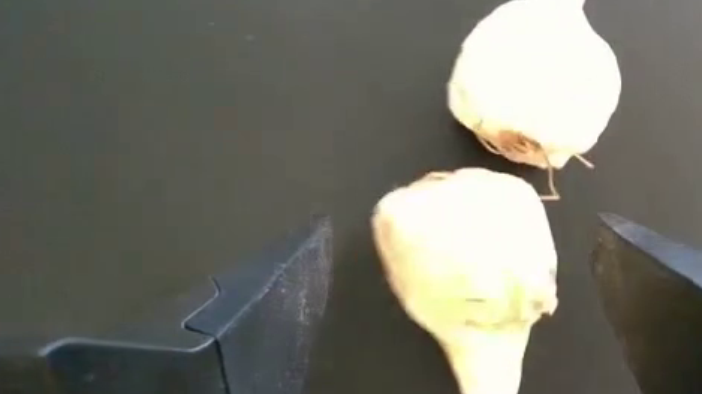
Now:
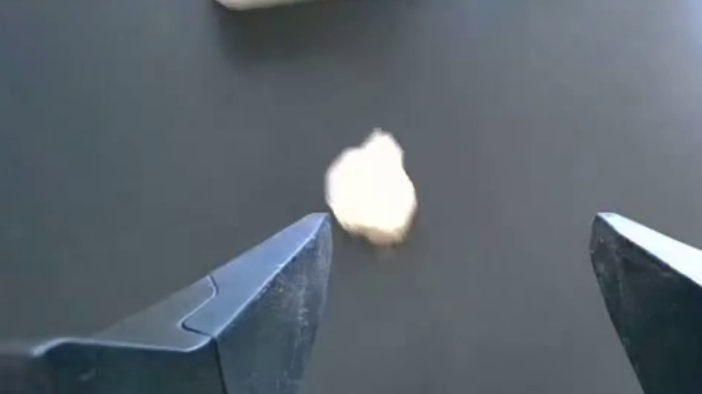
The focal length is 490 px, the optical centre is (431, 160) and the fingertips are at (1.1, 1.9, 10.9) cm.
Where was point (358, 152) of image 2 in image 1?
[517, 3]
